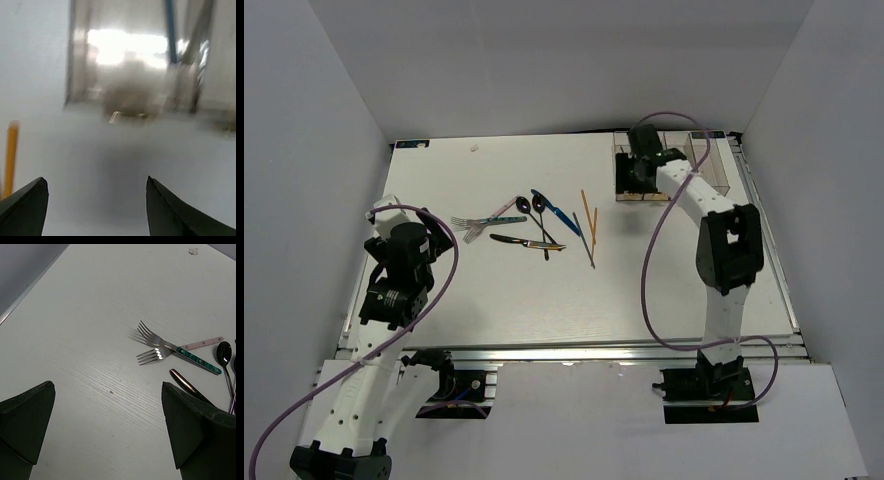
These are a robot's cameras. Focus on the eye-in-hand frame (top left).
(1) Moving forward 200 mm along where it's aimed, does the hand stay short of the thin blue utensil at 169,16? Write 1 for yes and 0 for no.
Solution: 0
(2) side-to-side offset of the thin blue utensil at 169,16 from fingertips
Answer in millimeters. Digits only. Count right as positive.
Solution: 52
